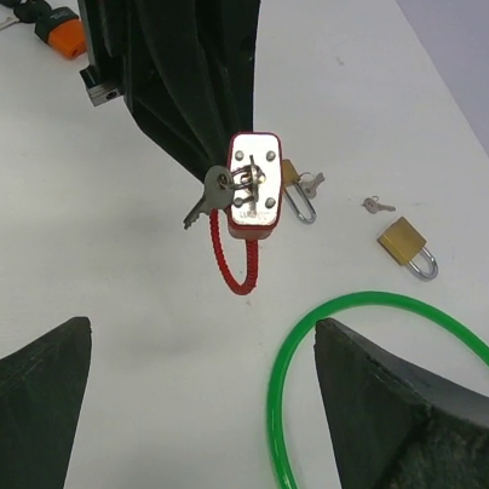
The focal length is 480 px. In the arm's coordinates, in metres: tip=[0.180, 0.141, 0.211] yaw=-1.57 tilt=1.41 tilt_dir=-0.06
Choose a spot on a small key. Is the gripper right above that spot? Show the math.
Small key: pixel (217, 196)
Going straight down, the gripper lands at: (99, 443)
Offset right in the image ≈ 0.000 m
Offset up in the image ≈ 0.041 m
Image right, in the arm's axes = (cos(yaw), sin(yaw)) = (cos(-1.57), sin(-1.57)) = (0.001, -1.000)
Image up, in the arm's axes = (-sin(yaw), cos(yaw)) = (1.000, 0.001)
Move = offset right * image right + offset up * image up = 0.000 * (0.001, -1.000) + 0.041 * (1.000, 0.001) = (0.041, 0.000) m
Goal = tip + move = (0.180, 0.141) + (0.041, 0.000) = (0.221, 0.141) m
Distance to move = sqrt(0.041^2 + 0.000^2) = 0.041 m
Lined up (within 0.02 m)? 0.041 >= 0.02, so no
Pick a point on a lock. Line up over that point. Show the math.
Lock: pixel (402, 241)
Going straight down, the gripper lands at: (99, 443)
Offset right in the image ≈ 0.292 m
Offset up in the image ≈ 0.220 m
Image right, in the arm's axes = (cos(yaw), sin(yaw)) = (cos(-1.57), sin(-1.57)) = (0.001, -1.000)
Image up, in the arm's axes = (-sin(yaw), cos(yaw)) = (1.000, 0.001)
Move = offset right * image right + offset up * image up = 0.292 * (0.001, -1.000) + 0.220 * (1.000, 0.001) = (0.220, -0.292) m
Goal = tip + move = (0.180, 0.141) + (0.220, -0.292) = (0.400, -0.151) m
Distance to move = sqrt(0.220^2 + (-0.292)^2) = 0.366 m
Lined up before moving (within 0.02 m)? 0.366 >= 0.02, so no
